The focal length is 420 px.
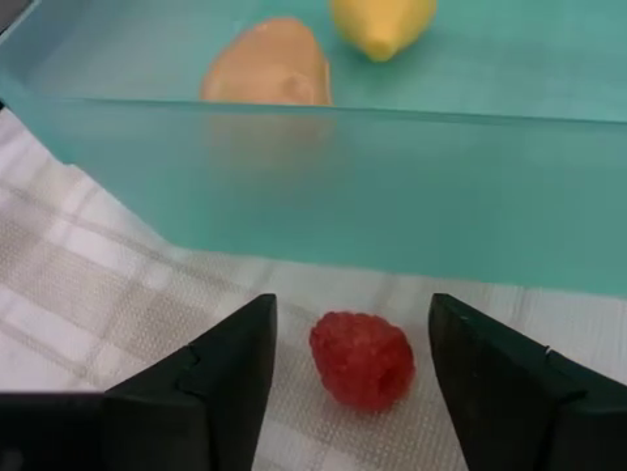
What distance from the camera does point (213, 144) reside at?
0.280 feet

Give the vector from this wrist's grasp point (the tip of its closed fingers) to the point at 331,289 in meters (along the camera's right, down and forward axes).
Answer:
(-0.006, -0.004, 0.015)

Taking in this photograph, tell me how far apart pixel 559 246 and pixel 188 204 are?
0.092 metres

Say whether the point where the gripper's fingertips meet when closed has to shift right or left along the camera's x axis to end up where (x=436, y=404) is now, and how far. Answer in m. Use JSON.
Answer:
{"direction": "right", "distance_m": 0.020}

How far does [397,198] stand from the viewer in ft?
0.301

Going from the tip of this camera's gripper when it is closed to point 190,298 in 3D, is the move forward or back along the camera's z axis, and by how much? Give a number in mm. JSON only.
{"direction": "forward", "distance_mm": 19}

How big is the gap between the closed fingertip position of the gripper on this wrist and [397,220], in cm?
2.7

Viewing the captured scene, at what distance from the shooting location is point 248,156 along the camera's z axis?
0.087 meters

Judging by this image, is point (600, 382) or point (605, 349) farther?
point (605, 349)

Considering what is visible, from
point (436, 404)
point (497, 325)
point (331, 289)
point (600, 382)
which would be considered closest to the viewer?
point (600, 382)

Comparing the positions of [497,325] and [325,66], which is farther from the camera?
[325,66]

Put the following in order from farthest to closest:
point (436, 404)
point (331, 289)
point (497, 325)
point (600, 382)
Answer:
point (331, 289), point (436, 404), point (497, 325), point (600, 382)

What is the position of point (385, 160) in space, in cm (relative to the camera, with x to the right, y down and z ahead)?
(1.4, -1.4, 8.0)

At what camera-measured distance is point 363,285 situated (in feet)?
0.408

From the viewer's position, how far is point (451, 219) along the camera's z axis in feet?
0.314

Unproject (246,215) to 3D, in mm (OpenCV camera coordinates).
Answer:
(-18, -5, 111)

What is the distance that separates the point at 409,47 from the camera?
0.184 meters

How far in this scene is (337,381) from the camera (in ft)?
0.336

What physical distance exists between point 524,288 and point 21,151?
19.4cm

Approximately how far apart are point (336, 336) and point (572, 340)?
63mm

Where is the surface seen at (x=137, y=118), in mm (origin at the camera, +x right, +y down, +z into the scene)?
(-33, -22, 81)

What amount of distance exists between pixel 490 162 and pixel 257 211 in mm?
57

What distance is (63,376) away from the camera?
0.119m

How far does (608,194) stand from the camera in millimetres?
78

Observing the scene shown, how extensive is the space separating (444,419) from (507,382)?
4.0 cm

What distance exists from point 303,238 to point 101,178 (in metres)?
0.054

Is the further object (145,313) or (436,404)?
(145,313)
